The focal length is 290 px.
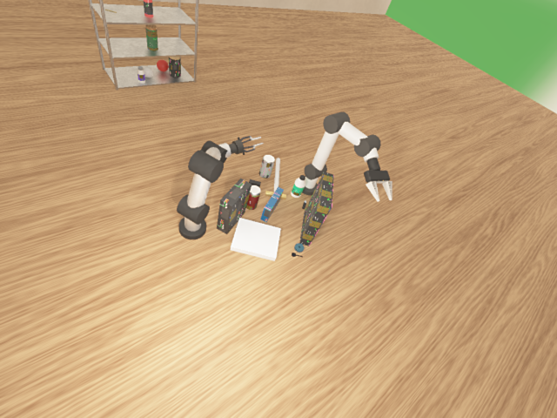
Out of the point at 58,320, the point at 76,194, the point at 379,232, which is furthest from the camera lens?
the point at 379,232

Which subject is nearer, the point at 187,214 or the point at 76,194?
the point at 187,214

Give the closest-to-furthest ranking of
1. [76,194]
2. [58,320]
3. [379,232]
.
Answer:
[58,320] → [76,194] → [379,232]

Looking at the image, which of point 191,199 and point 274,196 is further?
point 274,196

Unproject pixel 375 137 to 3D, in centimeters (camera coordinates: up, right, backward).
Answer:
(33.0, 44.6, -133.2)

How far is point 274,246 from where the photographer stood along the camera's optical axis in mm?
1317

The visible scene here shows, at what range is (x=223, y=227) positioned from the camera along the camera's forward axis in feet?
4.279

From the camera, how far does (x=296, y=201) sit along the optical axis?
1572 mm

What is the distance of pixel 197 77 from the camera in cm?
215.0

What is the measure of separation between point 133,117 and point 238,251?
106.9 cm

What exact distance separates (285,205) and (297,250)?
0.926 feet

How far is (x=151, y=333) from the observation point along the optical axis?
0.994 metres

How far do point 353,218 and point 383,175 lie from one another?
1.158ft

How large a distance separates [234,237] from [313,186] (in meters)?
0.566

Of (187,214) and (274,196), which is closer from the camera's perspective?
(187,214)

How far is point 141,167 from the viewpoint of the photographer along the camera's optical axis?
4.793 feet

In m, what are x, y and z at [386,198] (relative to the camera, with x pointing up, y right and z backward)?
(0.067, 0.666, -1.780)

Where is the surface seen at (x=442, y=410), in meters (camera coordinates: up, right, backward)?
(-0.740, 0.603, -1.063)

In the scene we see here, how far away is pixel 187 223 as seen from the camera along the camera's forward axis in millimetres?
1219

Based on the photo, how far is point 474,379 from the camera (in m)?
1.170

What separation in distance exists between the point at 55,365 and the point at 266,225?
2.931 ft

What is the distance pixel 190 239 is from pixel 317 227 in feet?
1.832

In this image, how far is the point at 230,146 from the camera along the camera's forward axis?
4.593 ft
